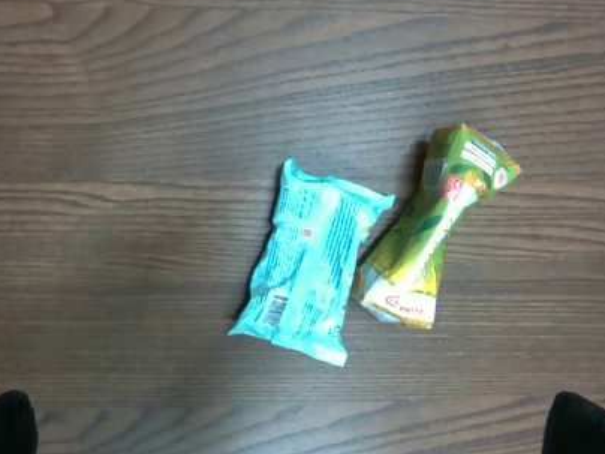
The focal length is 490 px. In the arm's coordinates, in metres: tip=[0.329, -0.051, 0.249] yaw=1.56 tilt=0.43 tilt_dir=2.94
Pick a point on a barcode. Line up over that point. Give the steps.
Barcode: pixel (277, 304)
Spot straight below the gripper: (249, 285)
Gap right in the picture ≈ 0.019 m
Gap up in the picture ≈ -0.012 m
Picture right, in the arm's axes = (cos(yaw), sin(yaw)) = (cos(1.56), sin(1.56)) = (0.011, 1.000)
Picture up, in the arm's axes = (-sin(yaw), cos(yaw)) = (-1.000, 0.011)
Move = gap right × picture right + gap up × picture up = 0.019 × (0.011, 1.000) + (-0.012) × (-1.000, 0.011) = (0.012, 0.019) m
New position = tip + move = (0.329, -0.051) + (0.012, 0.019) = (0.341, -0.032) m
Length of the move = √(0.012² + 0.019²) = 0.022 m
Lined up before moving (within 0.02 m)? 0.022 ≥ 0.02, so no
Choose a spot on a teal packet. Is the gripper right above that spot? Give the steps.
Teal packet: pixel (328, 210)
Spot straight below the gripper: (249, 285)
Gap right in the picture ≈ 0.052 m
Gap up in the picture ≈ 0.052 m
Picture right, in the arm's axes = (cos(yaw), sin(yaw)) = (cos(1.56), sin(1.56)) = (0.011, 1.000)
Picture up, in the arm's axes = (-sin(yaw), cos(yaw)) = (-1.000, 0.011)
Move = gap right × picture right + gap up × picture up = 0.052 × (0.011, 1.000) + 0.052 × (-1.000, 0.011) = (-0.051, 0.053) m
New position = tip + move = (0.329, -0.051) + (-0.051, 0.053) = (0.278, 0.002) m
Length of the move = √((-0.051)² + 0.053²) = 0.074 m
Lined up (within 0.02 m)? 0.074 ≥ 0.02, so no
